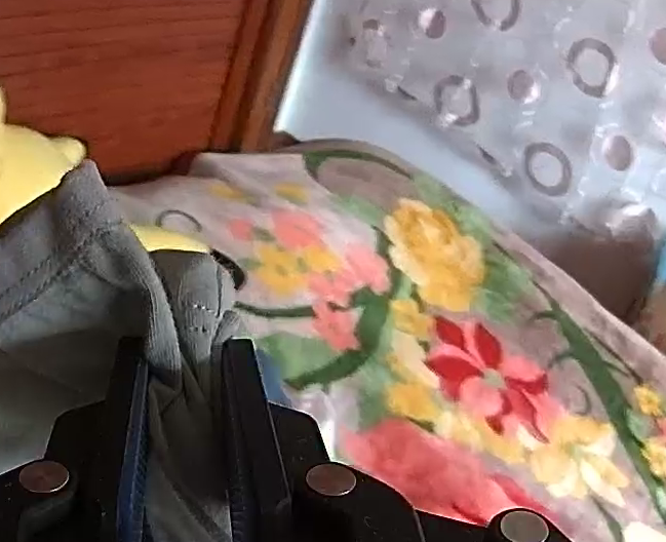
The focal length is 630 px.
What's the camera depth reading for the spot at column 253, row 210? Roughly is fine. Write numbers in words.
thirty-five inches

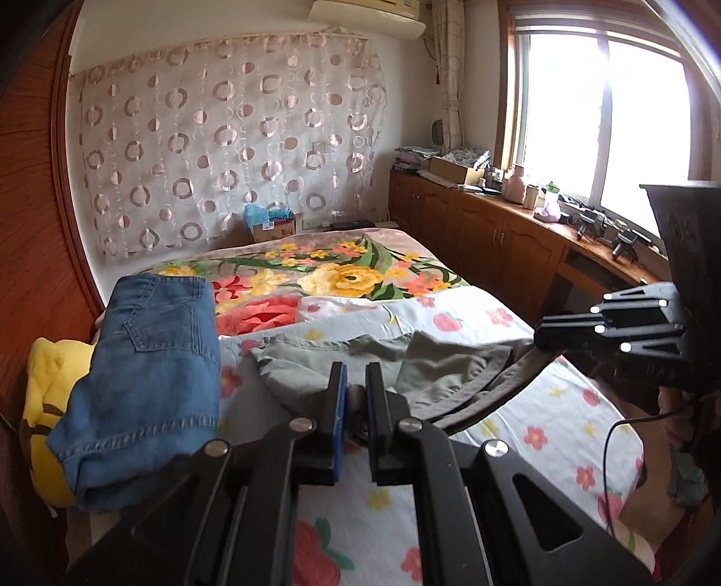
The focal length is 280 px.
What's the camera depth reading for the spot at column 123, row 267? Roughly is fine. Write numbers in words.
fifty-nine inches

